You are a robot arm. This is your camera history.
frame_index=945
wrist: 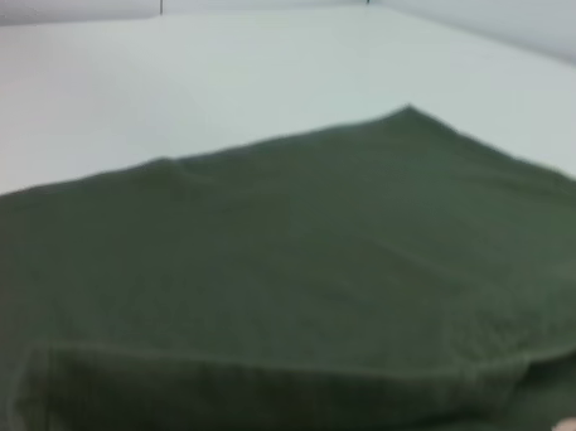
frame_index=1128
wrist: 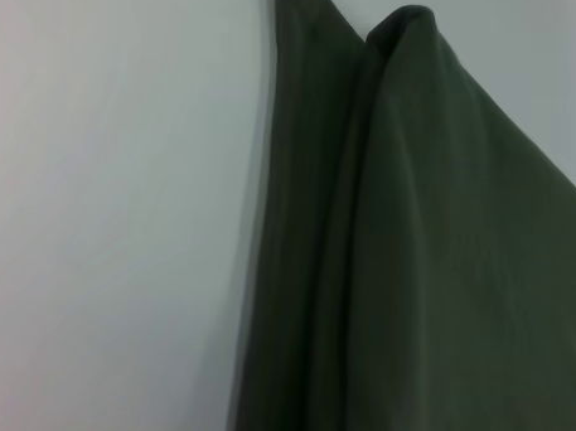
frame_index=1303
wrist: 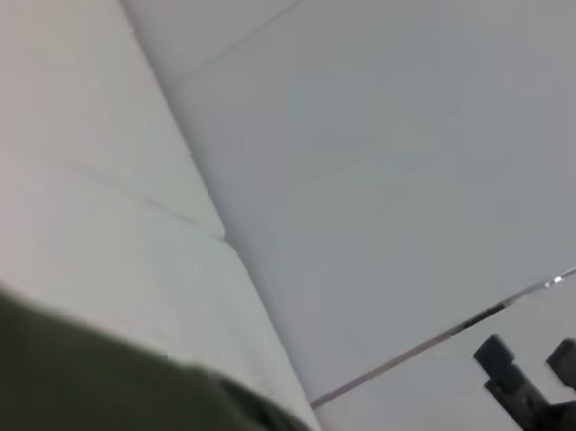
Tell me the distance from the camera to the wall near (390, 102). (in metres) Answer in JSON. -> {"estimate_m": 0.758}
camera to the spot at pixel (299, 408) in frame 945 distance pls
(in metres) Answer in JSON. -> {"estimate_m": 0.319}
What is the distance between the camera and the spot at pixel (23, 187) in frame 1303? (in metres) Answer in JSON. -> {"estimate_m": 0.429}
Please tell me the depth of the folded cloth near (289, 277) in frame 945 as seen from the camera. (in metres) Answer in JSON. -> {"estimate_m": 0.446}
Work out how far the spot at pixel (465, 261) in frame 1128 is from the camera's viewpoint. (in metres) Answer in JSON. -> {"estimate_m": 0.331}
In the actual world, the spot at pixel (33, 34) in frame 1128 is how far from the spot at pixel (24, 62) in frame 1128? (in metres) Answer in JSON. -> {"estimate_m": 0.010}
